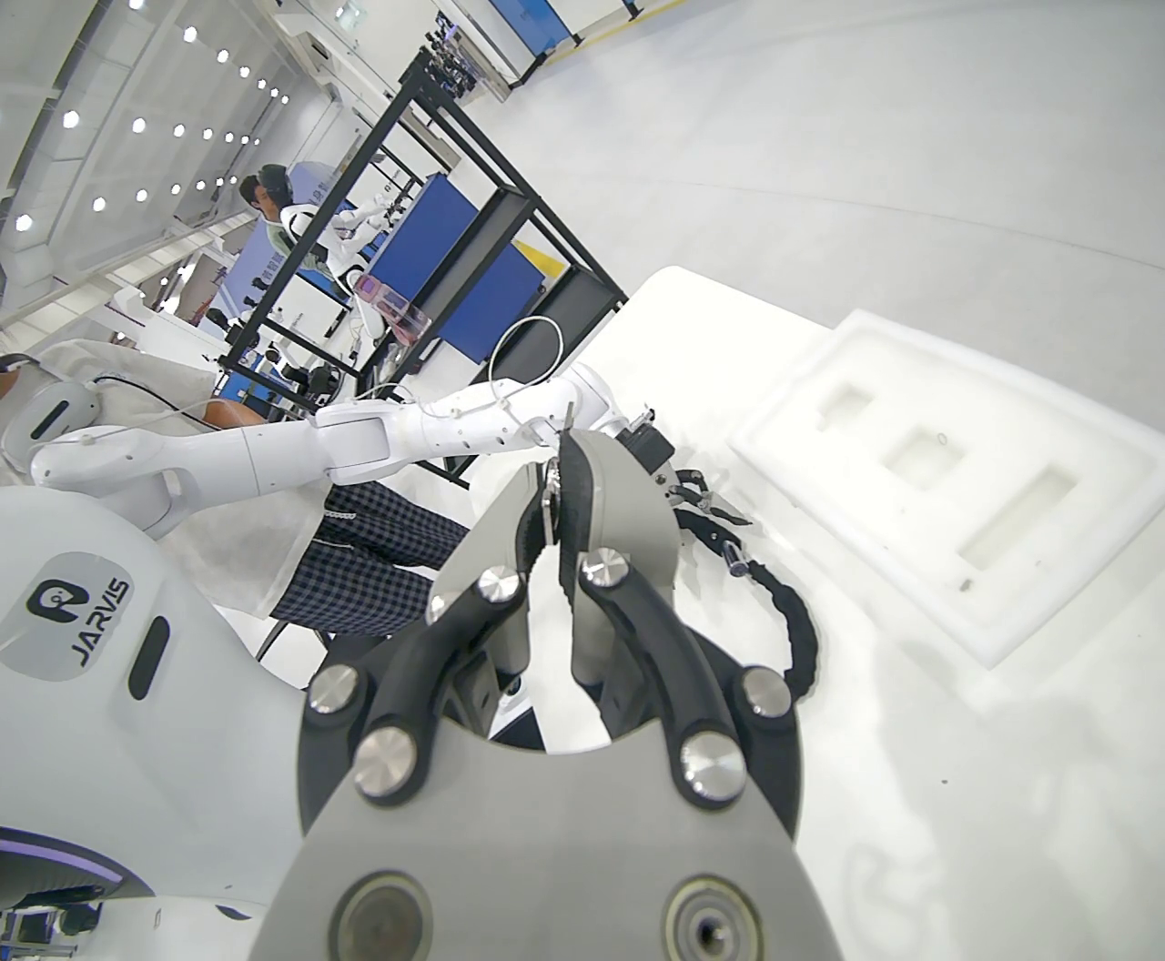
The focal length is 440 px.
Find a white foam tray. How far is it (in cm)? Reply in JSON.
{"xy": [988, 489], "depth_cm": 32.8}
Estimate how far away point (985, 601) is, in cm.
30.0
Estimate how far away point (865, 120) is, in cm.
142.6
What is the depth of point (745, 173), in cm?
174.9
